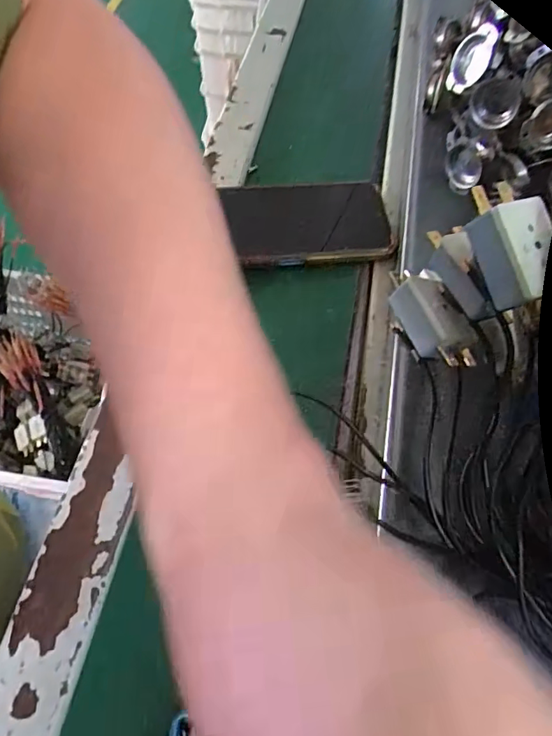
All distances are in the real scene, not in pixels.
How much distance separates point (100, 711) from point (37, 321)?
0.881 m

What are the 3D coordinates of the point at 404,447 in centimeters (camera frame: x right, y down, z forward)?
(6.5, 4.0, 25.0)

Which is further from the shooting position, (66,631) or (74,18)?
(66,631)

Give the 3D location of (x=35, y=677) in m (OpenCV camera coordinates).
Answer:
(-0.109, 0.140, 0.223)

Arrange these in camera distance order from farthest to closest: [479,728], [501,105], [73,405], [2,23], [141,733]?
[73,405]
[501,105]
[141,733]
[2,23]
[479,728]

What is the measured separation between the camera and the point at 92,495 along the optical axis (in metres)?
0.267

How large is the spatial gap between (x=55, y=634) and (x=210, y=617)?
0.154 meters

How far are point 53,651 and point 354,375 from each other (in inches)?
8.43

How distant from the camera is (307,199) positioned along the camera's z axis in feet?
1.253

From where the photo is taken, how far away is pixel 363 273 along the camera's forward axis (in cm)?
35.1

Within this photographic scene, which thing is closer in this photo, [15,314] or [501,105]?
[501,105]

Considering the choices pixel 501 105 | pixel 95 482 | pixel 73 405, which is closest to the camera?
pixel 95 482

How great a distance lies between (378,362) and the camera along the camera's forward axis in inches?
12.38

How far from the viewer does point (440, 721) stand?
11.3 cm

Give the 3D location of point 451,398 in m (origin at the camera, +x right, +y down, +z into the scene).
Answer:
(0.085, 0.015, 0.239)

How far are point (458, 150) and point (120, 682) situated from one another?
366mm

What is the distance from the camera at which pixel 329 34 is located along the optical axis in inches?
33.97

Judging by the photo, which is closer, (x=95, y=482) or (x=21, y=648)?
(x=21, y=648)

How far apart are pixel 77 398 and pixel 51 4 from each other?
0.755 metres

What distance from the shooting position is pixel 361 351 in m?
0.320

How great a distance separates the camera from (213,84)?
3.310ft

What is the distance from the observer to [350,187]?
38.0 cm

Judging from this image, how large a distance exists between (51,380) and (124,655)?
69.5 cm
